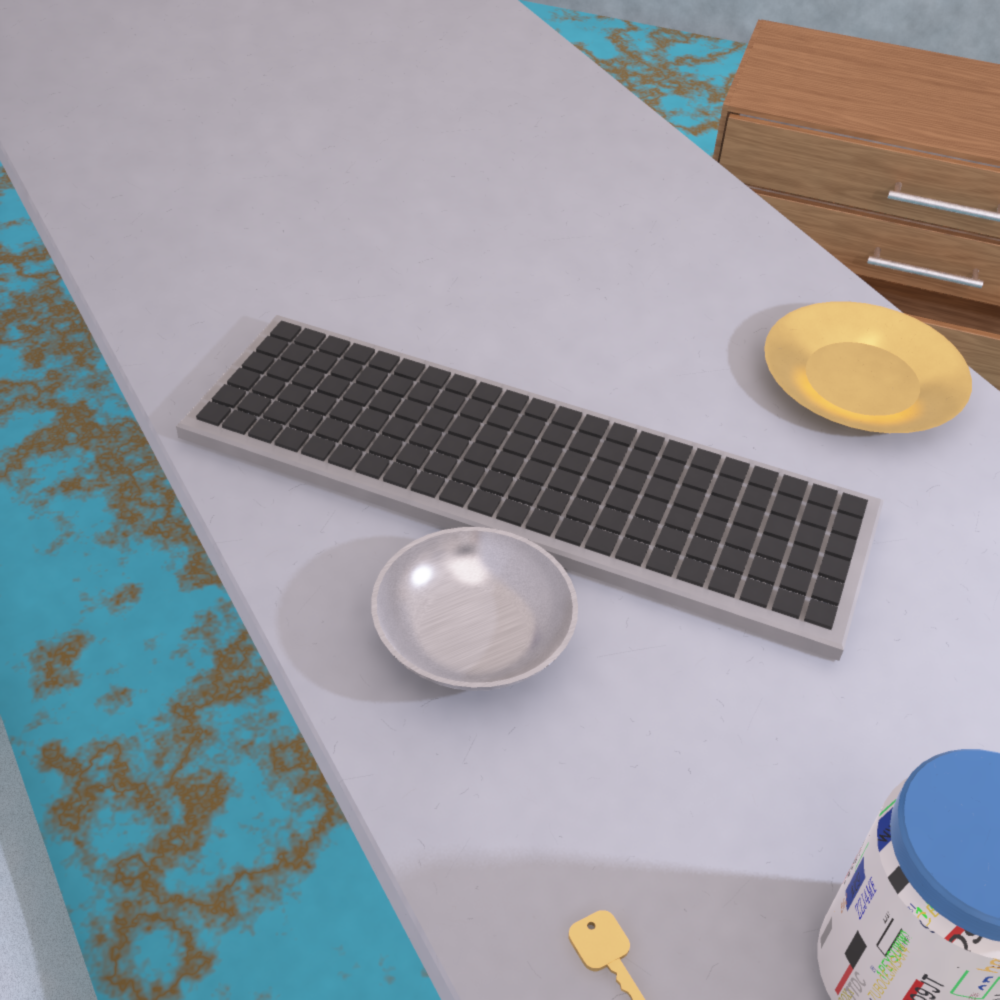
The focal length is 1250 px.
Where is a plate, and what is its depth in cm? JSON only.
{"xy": [868, 367], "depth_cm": 89.3}
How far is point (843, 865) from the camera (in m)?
0.621
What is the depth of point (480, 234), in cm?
99.2
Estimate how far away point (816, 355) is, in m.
0.899
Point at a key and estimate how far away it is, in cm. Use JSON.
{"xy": [604, 948], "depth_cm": 58.2}
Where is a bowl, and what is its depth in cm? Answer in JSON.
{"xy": [474, 608], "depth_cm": 71.9}
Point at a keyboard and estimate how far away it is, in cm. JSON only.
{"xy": [549, 480], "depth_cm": 78.2}
